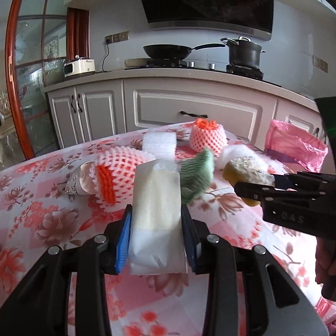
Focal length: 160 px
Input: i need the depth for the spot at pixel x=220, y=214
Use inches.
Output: About 9 in from the camera.
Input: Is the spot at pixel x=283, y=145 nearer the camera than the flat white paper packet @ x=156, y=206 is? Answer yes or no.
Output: no
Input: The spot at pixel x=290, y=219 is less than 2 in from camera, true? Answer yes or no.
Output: no
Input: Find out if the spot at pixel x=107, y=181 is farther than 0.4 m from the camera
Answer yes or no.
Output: no
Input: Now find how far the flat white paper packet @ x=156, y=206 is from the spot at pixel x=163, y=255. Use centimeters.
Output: My estimate is 3 cm.
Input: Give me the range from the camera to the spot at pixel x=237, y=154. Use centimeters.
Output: Maybe 29 cm.
